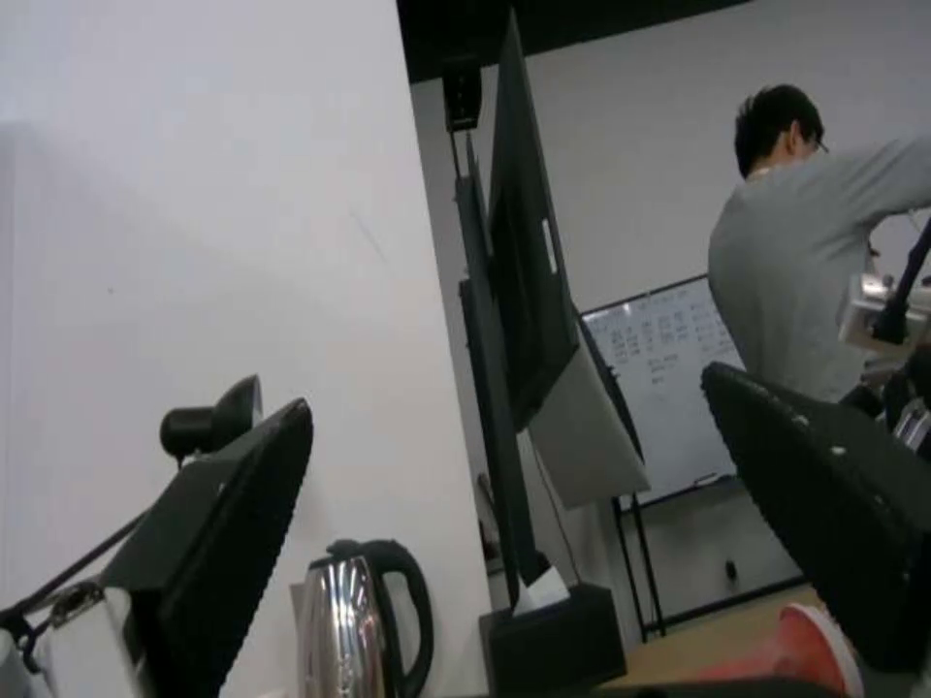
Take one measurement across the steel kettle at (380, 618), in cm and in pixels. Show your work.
True span ≈ 20.1 cm
Edge pixels: (300, 618), (432, 618)
Span in the image = 432 − 300 = 132 px
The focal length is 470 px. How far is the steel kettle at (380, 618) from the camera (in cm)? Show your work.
Depth = focal length × true span ÷ span in the image = 470 × 20.1 ÷ 132 = 71.6 cm
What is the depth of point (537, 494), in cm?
308.6
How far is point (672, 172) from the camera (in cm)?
348.8
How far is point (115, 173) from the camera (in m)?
0.983
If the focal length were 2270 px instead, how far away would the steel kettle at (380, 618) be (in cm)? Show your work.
Depth = focal length × true span ÷ span in the image = 2270 × 20.1 ÷ 132 = 345.7 cm
